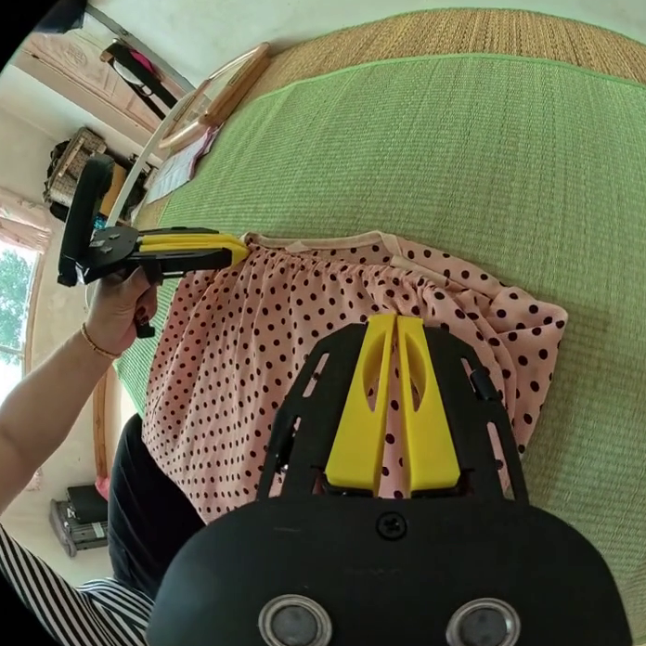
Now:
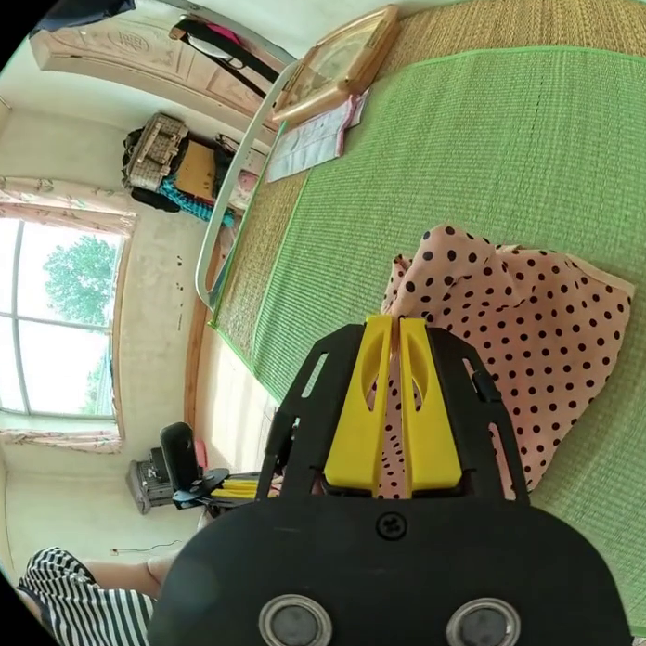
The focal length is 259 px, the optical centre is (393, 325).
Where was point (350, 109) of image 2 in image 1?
[205, 140]
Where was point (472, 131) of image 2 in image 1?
[267, 150]
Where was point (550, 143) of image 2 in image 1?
[312, 148]
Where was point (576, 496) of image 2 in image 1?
hidden
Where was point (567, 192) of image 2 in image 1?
[309, 185]
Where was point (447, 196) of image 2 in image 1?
[236, 206]
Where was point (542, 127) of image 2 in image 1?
[311, 136]
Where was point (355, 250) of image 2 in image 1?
hidden
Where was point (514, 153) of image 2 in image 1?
[285, 162]
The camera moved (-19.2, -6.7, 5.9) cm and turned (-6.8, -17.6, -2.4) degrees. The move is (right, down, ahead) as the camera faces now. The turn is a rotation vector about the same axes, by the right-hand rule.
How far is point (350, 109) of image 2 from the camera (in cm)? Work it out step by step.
Same point in image 1: (205, 140)
Lens distortion: too large to triangulate
Estimated depth ≈ 40.9 cm
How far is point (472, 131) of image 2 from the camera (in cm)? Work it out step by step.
Same point in image 1: (267, 150)
Lens distortion: too large to triangulate
Estimated depth ≈ 28.2 cm
